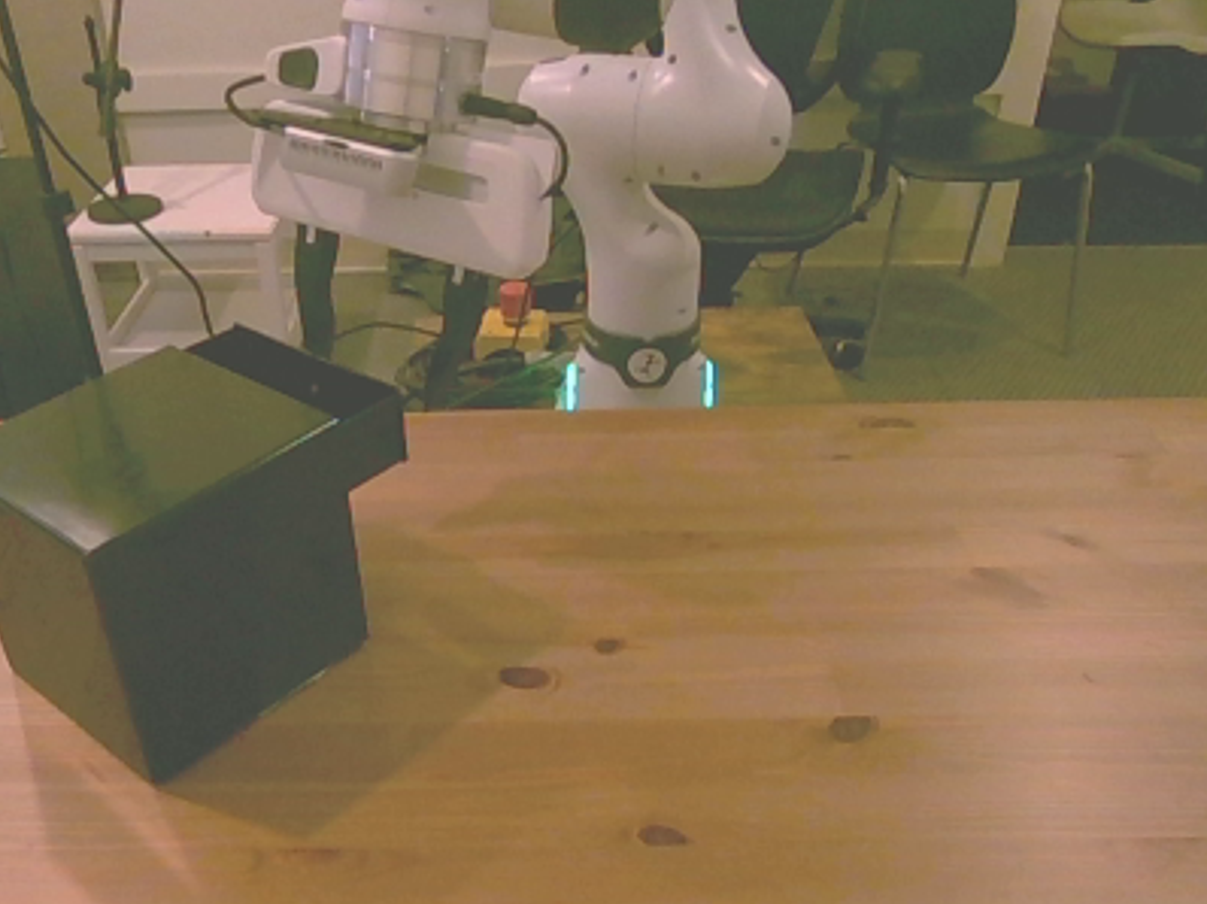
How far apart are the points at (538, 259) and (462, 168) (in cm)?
6.7
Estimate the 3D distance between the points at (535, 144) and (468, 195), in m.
0.048
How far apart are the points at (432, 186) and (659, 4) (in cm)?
17.3
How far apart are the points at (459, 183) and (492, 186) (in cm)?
2.3
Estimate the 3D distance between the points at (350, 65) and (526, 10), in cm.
12.1
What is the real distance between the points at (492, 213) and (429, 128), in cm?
6.2
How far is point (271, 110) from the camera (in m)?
0.719
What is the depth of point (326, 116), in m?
0.698
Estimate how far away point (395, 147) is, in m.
0.680
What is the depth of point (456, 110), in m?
0.670
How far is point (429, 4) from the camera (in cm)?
64.1
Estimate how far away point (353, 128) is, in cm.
70.1
